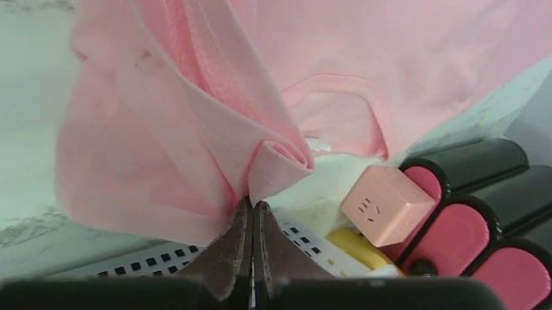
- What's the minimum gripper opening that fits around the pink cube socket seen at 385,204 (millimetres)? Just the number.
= 78
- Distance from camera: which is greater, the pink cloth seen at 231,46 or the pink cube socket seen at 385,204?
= pink cube socket
